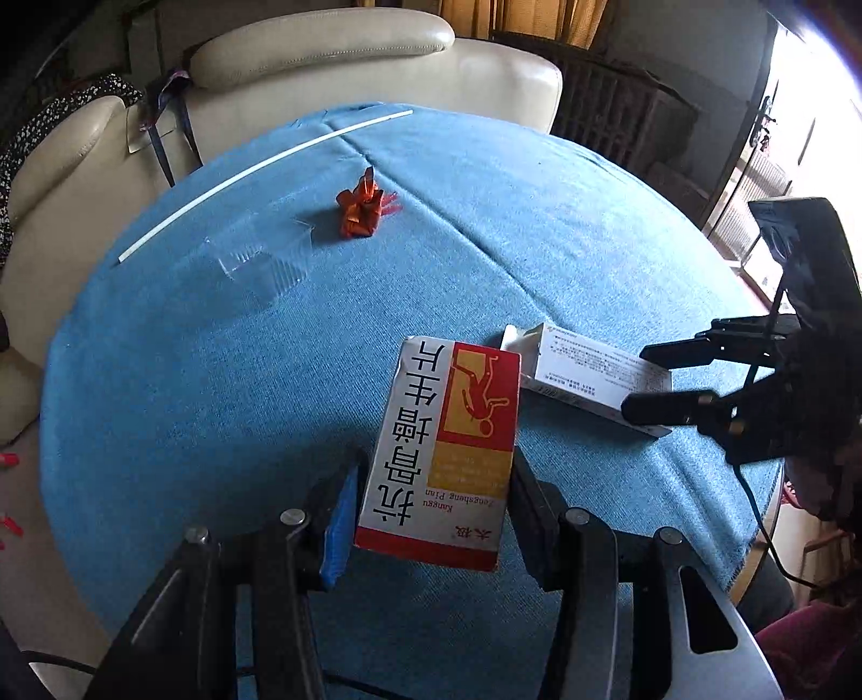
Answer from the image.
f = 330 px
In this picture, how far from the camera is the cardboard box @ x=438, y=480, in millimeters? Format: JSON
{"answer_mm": 103}

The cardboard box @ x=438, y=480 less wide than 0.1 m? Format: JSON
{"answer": true}

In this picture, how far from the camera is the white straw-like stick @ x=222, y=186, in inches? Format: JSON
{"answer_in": 12.6}

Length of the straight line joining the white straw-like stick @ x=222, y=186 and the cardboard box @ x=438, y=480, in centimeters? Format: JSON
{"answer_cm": 44.5}

